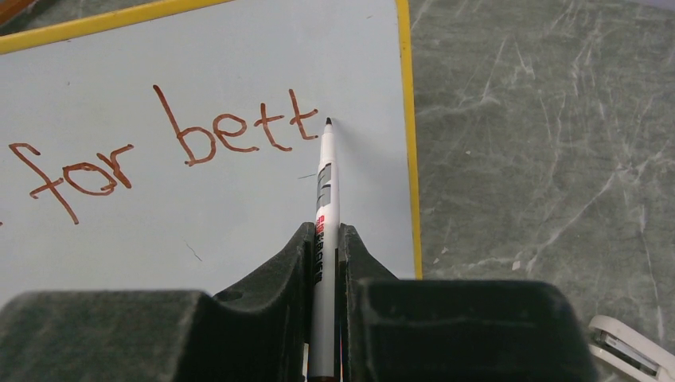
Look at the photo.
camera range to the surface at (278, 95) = 18.1 cm.
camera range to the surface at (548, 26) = 44.4 cm.
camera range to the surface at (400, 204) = 24.4 cm.
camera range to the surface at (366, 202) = 23.6 cm.
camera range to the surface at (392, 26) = 17.3 cm.
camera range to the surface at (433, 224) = 37.3 cm.
